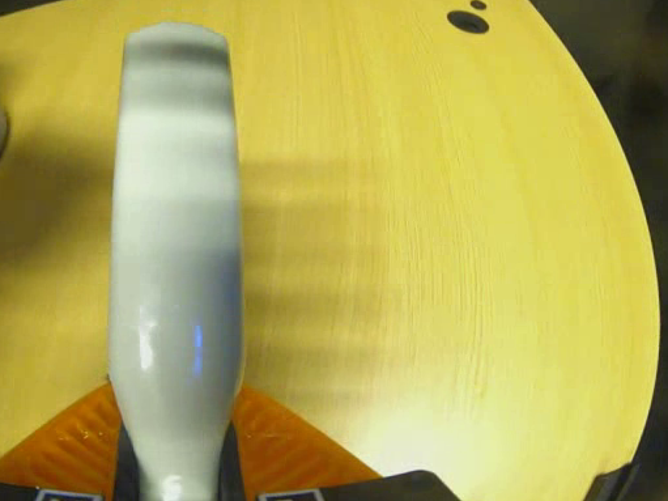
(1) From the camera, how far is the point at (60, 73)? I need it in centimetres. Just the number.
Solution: 41.8
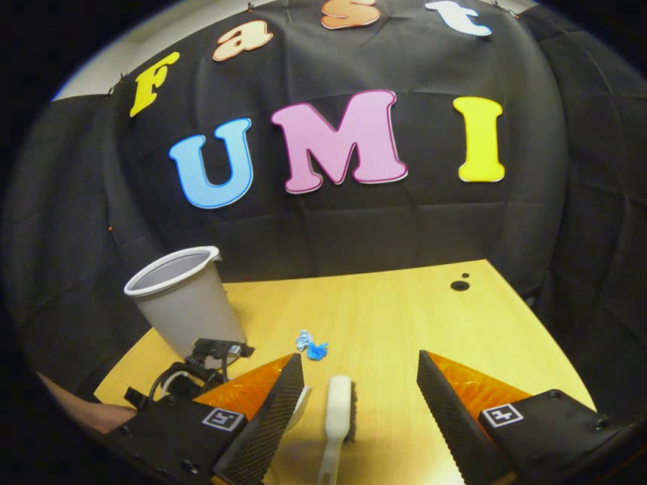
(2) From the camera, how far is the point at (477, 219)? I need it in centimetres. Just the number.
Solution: 59.2
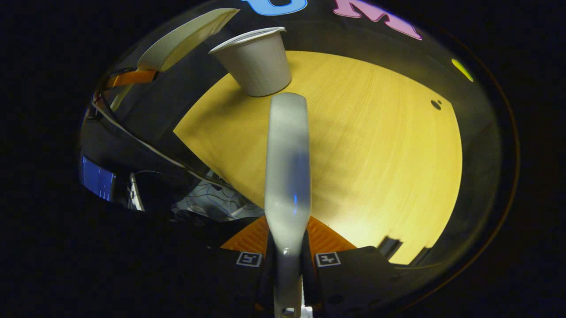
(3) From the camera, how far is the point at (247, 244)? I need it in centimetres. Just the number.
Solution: 8.1
